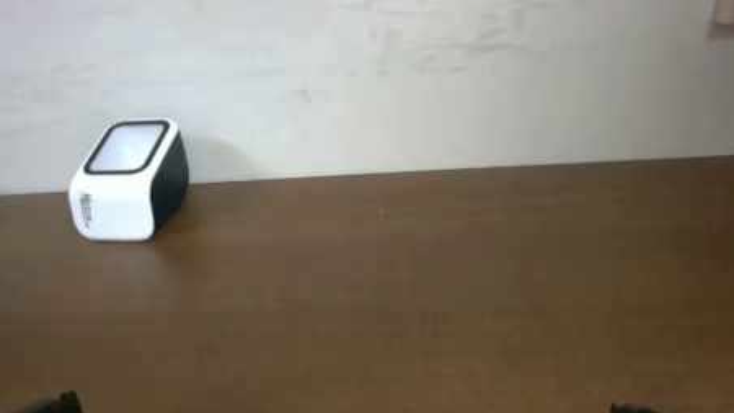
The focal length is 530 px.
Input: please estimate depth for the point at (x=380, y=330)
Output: 378 mm
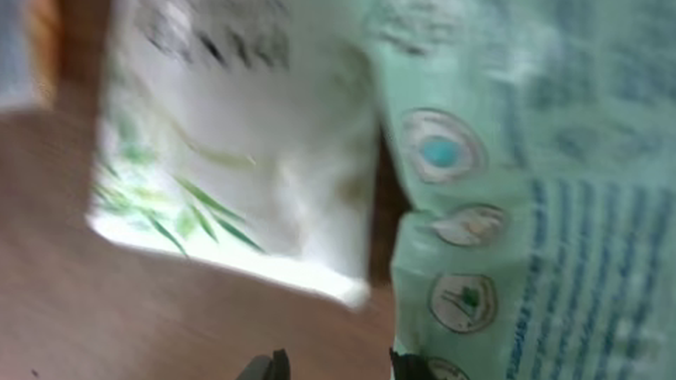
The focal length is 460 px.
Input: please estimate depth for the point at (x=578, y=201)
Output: 93 mm
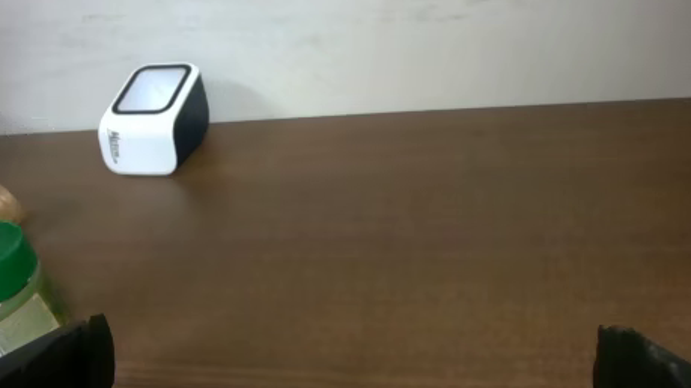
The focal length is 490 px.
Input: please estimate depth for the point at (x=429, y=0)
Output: 538 mm
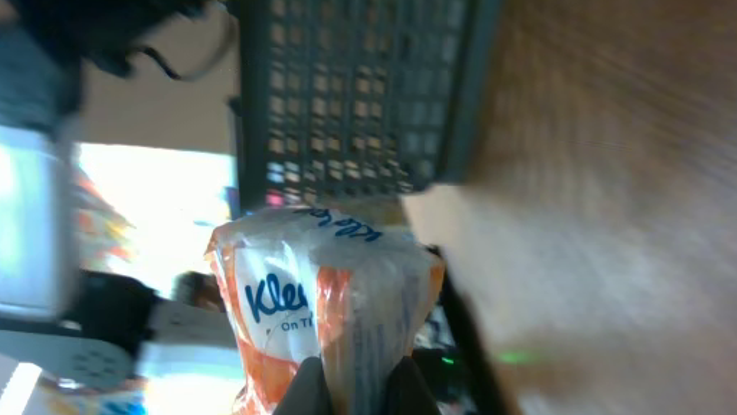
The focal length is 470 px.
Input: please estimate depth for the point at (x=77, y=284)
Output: 410 mm
